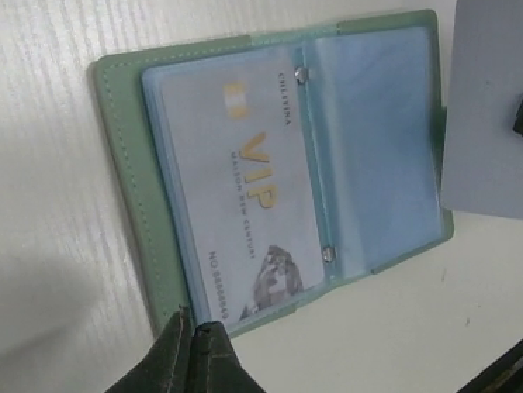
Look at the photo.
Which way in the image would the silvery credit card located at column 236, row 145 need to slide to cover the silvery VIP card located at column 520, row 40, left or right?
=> right
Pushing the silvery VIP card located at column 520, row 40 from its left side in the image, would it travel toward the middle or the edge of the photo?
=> the edge
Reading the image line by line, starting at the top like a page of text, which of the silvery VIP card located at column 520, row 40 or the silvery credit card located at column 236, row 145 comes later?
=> the silvery credit card
